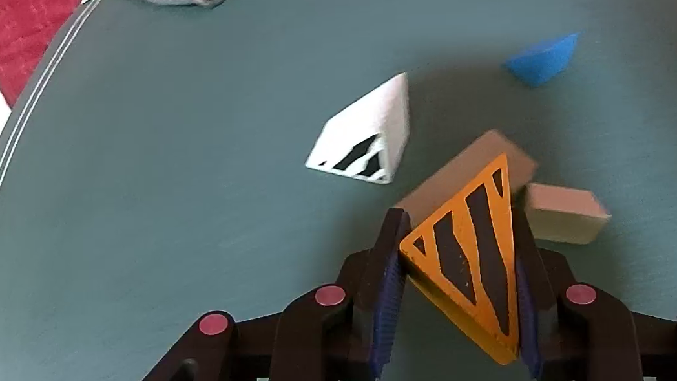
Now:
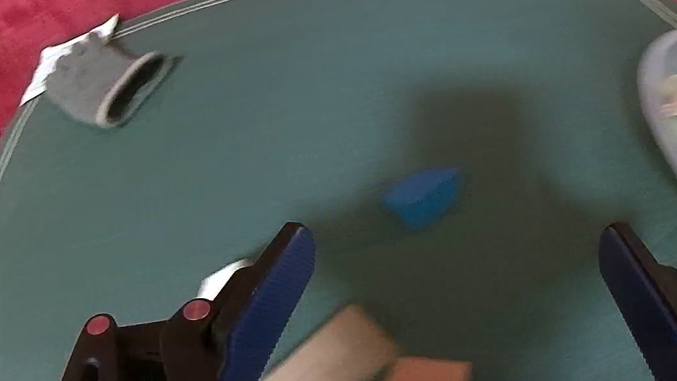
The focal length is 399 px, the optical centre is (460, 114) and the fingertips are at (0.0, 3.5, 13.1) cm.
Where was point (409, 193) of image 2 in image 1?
[534, 50]
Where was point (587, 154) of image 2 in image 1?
[661, 55]
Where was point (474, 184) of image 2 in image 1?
[579, 59]
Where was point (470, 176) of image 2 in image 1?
[575, 53]
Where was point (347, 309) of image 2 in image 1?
[489, 132]
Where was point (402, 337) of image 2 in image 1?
[540, 161]
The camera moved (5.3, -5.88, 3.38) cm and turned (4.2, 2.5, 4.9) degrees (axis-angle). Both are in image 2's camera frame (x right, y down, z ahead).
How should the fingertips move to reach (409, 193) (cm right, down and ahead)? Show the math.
Match in image 1: (534, 50)
Lens distortion: small
Corrected for the turn = (534, 50) rotated by (-4.2, -2.5, -4.9) degrees = (511, 75)
Shift in y = 75 - 193 = -118 px
Pixels from centre = 75 - 114 = -39 px
Depth = (focal length · move down - pixels from centre · move ahead) / shift = (399 · (-5.88) - (-39) · 3.38) / (-118) = (-2346.12 - (-131.82)) / (-118) = -2214.3 / (-118) = 18.8 cm
Right of the camera = (x - centre x) · depth / focal length = (409 - 460) · 18.8 / 399 = -2.4 cm
Down from the camera = (y - centre y) · depth / focal length = (193 - 114) · 18.8 / 399 = 3.7 cm
Offset = (right, down, depth) - fingertips = (-2.4, 3.7, 18.8) - (0.0, 3.5, 13.1) = (-2.4, 0.2, 5.7) cm
Is that point where the fingertips would close? no
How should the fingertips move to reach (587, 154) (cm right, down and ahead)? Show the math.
Match in image 1: (661, 55)
Lens distortion: too large to triangulate
Estimated depth ≈ 22.6 cm
Right of the camera ≈ 7.5 cm
Down from the camera ≈ 2.3 cm
Offset = (right, down, depth) - fingertips = (7.5, 2.3, 22.6) - (0.0, 3.5, 13.1) = (7.5, -1.2, 9.5) cm
Is that point where the fingertips would close? no
